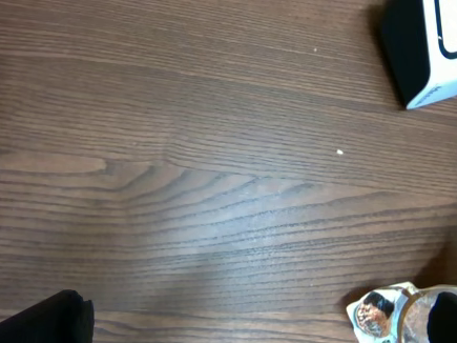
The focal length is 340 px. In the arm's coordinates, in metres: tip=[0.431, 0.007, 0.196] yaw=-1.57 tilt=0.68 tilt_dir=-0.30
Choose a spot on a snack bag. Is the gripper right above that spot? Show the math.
Snack bag: pixel (389, 315)
Spot straight below the gripper: (192, 275)
Offset right in the picture ≈ 0.170 m
Offset up in the picture ≈ -0.034 m
Picture right, in the arm's axes = (cos(yaw), sin(yaw)) = (cos(-1.57), sin(-1.57)) = (0.001, -1.000)
Picture up, in the arm's axes = (-sin(yaw), cos(yaw)) = (1.000, 0.001)
Move = offset right · picture right + offset up · picture up = 0.170 · (0.001, -1.000) + (-0.034) · (1.000, 0.001) = (-0.034, -0.170) m
Goal = tip + move = (0.431, 0.007) + (-0.034, -0.170) = (0.397, -0.163) m
Length of the move = √((-0.034)² + (-0.170)²) = 0.173 m
Lined up (within 0.02 m)? 0.173 ≥ 0.02, so no
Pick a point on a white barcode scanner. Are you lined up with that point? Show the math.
White barcode scanner: pixel (440, 33)
Spot straight below the gripper: (192, 275)
Offset right in the picture ≈ 0.206 m
Offset up in the picture ≈ 0.212 m
Picture right, in the arm's axes = (cos(yaw), sin(yaw)) = (cos(-1.57), sin(-1.57)) = (0.001, -1.000)
Picture up, in the arm's axes = (-sin(yaw), cos(yaw)) = (1.000, 0.001)
Move = offset right · picture right + offset up · picture up = 0.206 · (0.001, -1.000) + 0.212 · (1.000, 0.001) = (0.212, -0.206) m
Goal = tip + move = (0.431, 0.007) + (0.212, -0.206) = (0.643, -0.199) m
Length of the move = √(0.212² + (-0.206)²) = 0.296 m
Lined up (within 0.02 m)? 0.296 ≥ 0.02, so no
